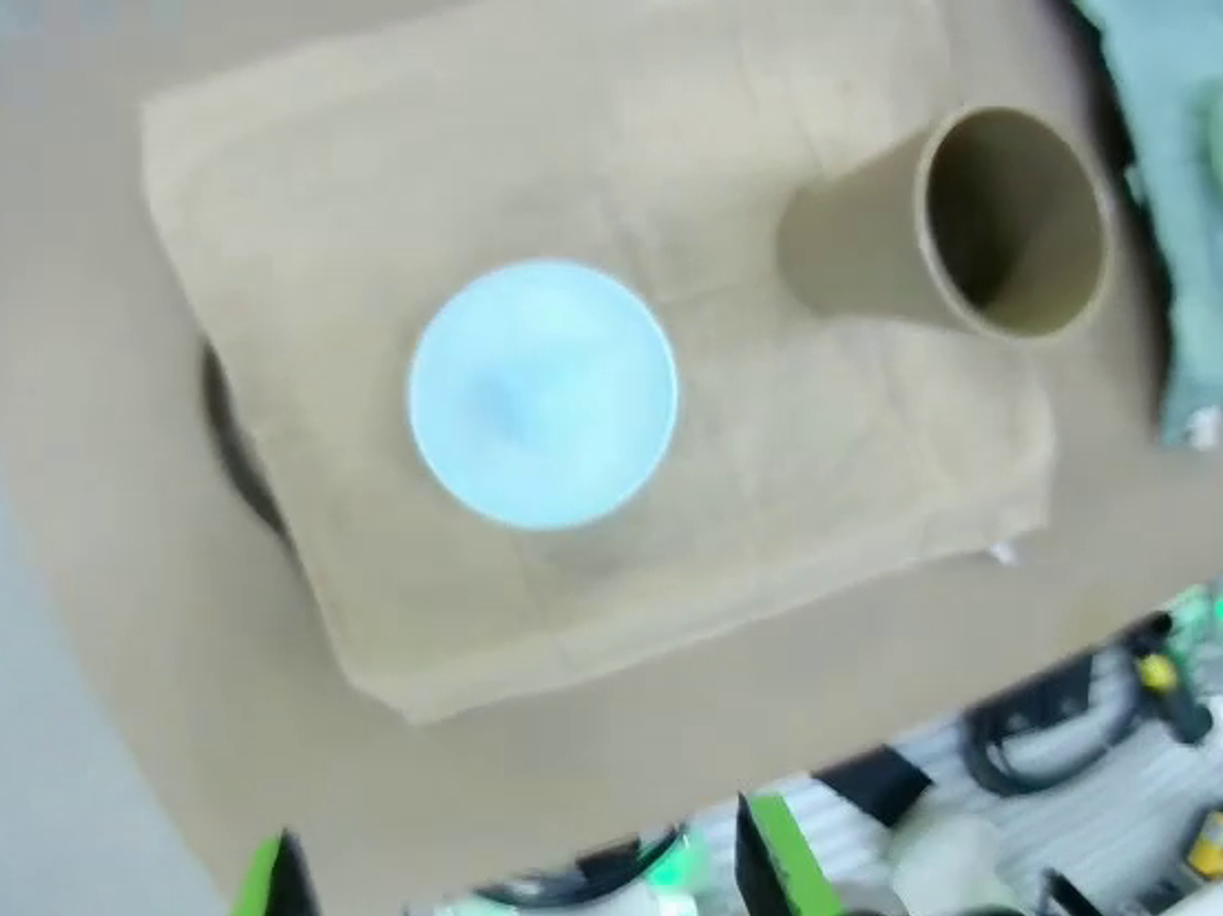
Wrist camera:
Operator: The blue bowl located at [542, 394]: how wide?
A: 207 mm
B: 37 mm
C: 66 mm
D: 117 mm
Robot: D: 117 mm
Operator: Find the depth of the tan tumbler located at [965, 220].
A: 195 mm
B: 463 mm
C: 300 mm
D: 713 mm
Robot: C: 300 mm
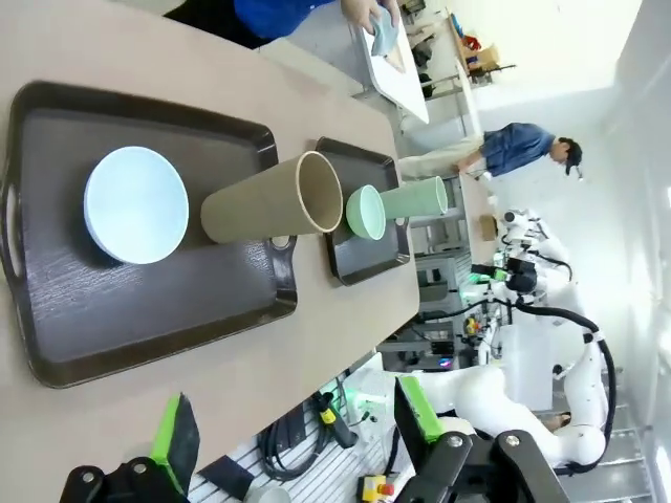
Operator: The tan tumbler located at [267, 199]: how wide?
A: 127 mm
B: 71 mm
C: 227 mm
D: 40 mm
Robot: B: 71 mm
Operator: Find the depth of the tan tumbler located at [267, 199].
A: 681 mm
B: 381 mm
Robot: B: 381 mm
